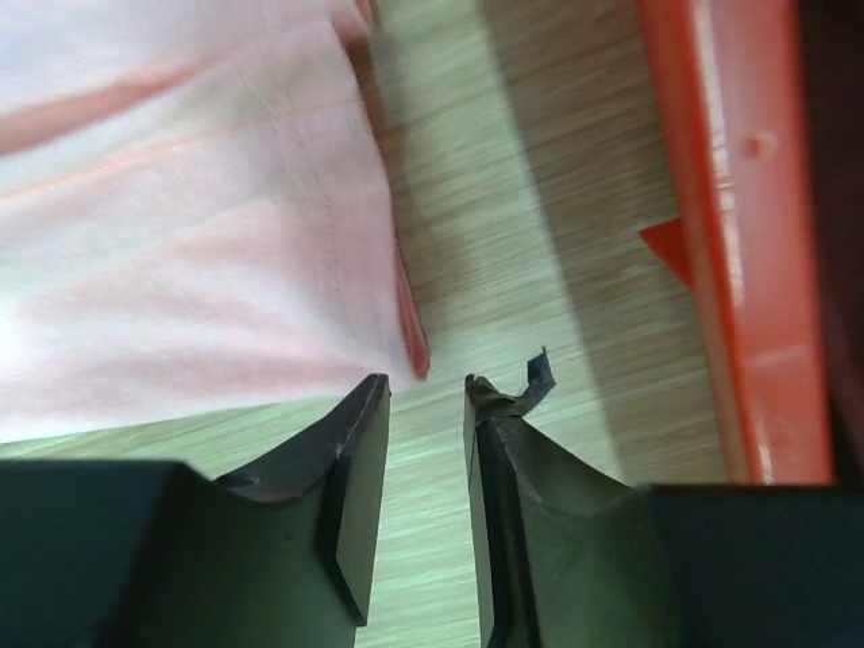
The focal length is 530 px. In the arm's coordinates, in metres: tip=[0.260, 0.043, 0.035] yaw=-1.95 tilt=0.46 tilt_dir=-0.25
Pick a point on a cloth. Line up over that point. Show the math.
Cloth: pixel (199, 253)
Spot straight below the gripper: (429, 354)
Gap right in the picture: about -0.069 m
Gap up in the picture: about 0.033 m
Picture right, in the arm's axes = (cos(yaw), sin(yaw)) = (cos(-1.95), sin(-1.95)) = (-0.370, -0.929)
Picture up, in the arm's axes = (-sin(yaw), cos(yaw)) = (0.929, -0.370)
Move = gap right * picture right + gap up * picture up = -0.069 * (-0.370, -0.929) + 0.033 * (0.929, -0.370) = (0.056, 0.052) m
Goal = tip + move = (0.260, 0.043) + (0.056, 0.052) = (0.316, 0.095) m
Length of the move = sqrt(0.056^2 + 0.052^2) = 0.076 m
Lined up before moving (within 0.02 m)? 0.076 >= 0.02, so no
